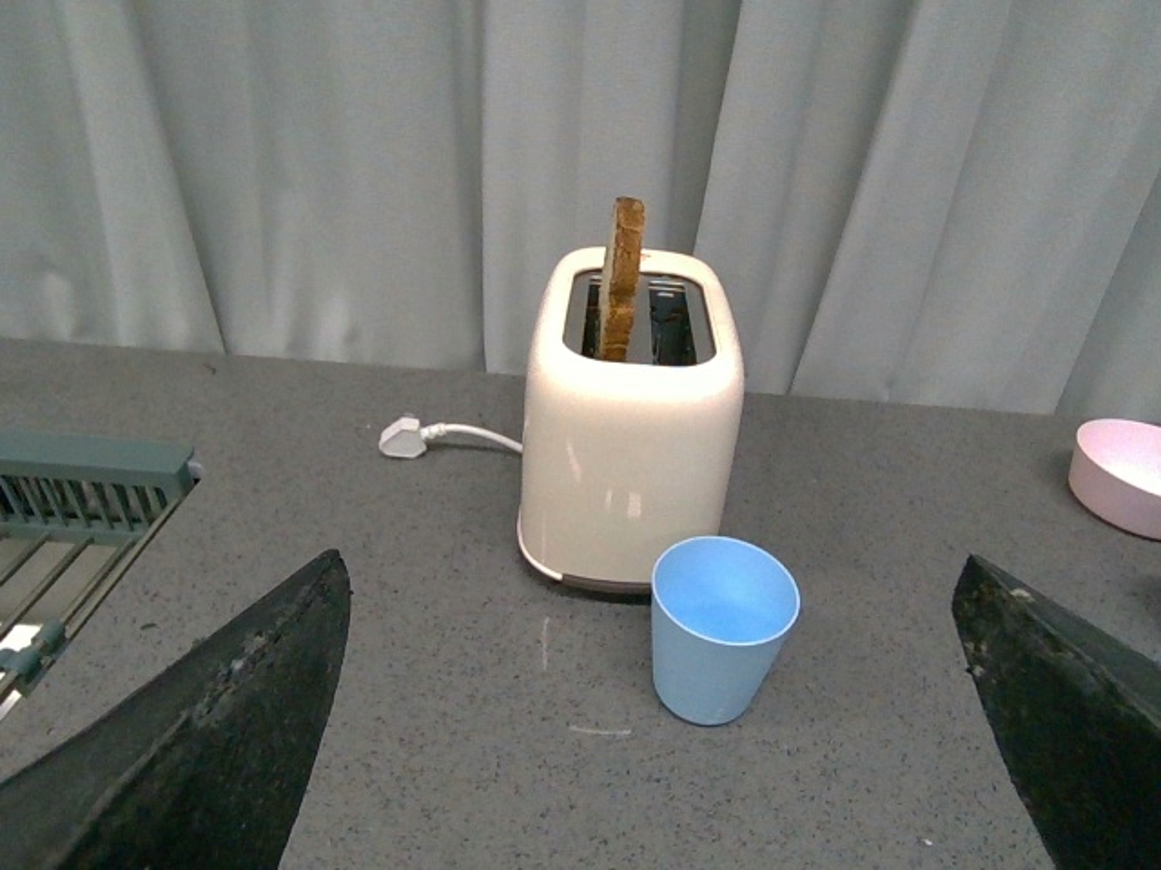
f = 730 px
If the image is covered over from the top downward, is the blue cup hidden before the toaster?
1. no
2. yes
1
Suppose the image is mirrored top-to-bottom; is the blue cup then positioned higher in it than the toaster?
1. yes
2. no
1
